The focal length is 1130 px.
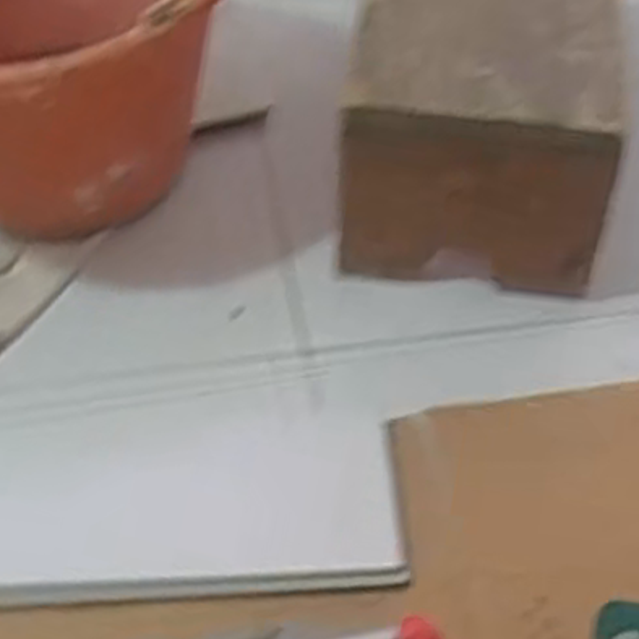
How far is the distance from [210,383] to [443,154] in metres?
0.205

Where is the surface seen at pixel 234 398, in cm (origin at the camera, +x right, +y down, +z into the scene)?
(-5.5, 5.0, 72.1)

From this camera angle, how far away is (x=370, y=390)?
0.726m

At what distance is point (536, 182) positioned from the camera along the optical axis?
69.1 centimetres

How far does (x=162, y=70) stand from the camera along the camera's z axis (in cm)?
65.7

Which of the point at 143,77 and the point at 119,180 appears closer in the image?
the point at 143,77

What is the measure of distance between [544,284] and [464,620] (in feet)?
0.836

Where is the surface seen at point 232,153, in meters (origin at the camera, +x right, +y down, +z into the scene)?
(-0.067, -0.129, 0.873)

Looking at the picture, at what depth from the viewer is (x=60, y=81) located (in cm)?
61.9

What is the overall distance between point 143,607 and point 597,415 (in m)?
0.295

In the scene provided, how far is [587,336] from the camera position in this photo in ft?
2.466

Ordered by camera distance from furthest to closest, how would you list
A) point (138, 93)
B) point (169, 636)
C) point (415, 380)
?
point (415, 380)
point (138, 93)
point (169, 636)

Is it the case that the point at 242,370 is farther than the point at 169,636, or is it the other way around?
the point at 242,370

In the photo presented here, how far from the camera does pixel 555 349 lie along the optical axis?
29.47 inches

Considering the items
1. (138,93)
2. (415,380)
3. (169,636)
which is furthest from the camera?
(415,380)

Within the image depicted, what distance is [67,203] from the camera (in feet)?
2.407

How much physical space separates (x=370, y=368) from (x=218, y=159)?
24.1 centimetres

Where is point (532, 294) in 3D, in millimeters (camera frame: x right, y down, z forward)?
(141, -17, 757)

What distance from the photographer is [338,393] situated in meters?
0.722

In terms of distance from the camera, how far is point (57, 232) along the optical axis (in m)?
0.767

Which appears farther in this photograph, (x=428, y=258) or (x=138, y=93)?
(x=428, y=258)

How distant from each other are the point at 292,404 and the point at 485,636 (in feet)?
0.661

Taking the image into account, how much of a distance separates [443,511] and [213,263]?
13.94 inches
